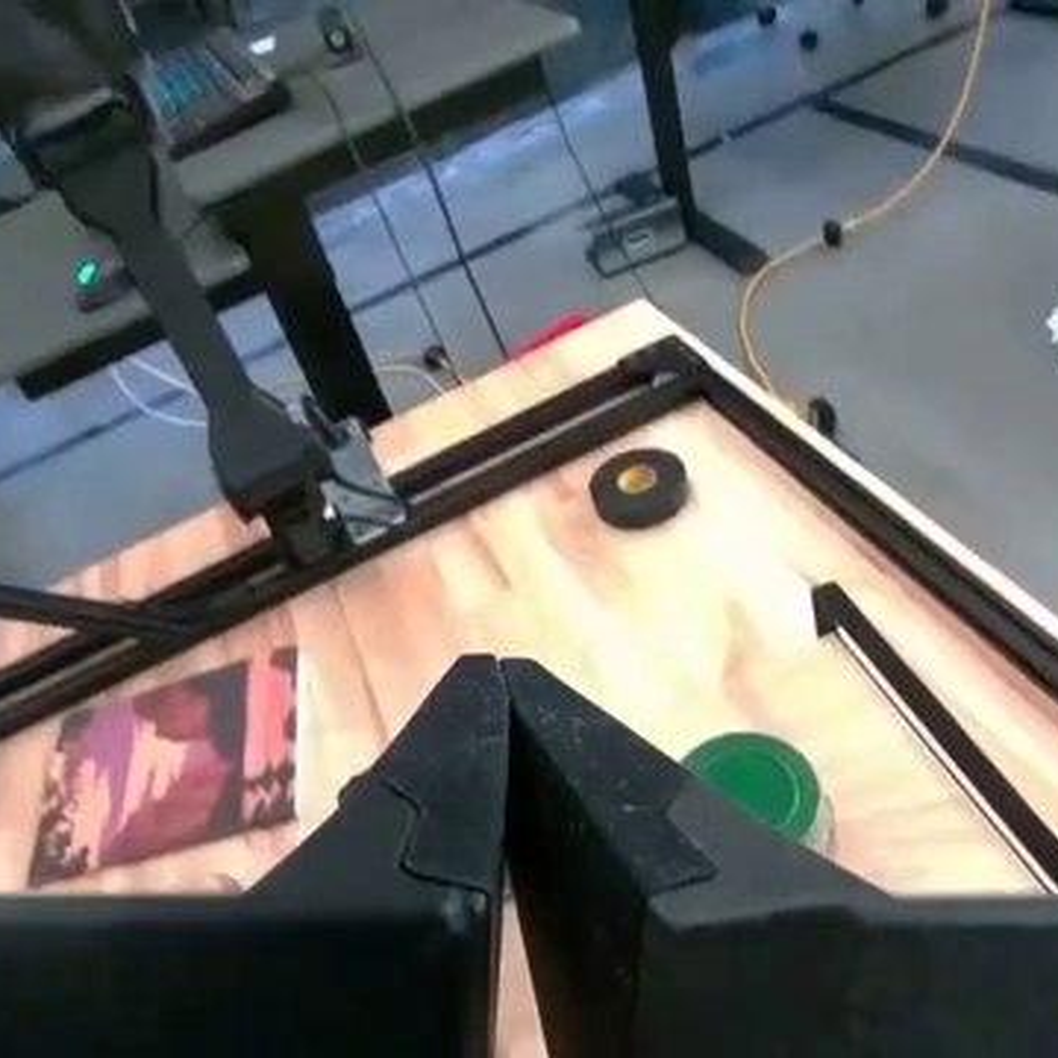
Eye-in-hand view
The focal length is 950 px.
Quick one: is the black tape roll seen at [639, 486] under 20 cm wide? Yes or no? Yes.
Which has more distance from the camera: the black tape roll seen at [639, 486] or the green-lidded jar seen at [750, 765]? The black tape roll.
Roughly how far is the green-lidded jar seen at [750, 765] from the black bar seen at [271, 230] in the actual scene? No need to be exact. 89 cm.
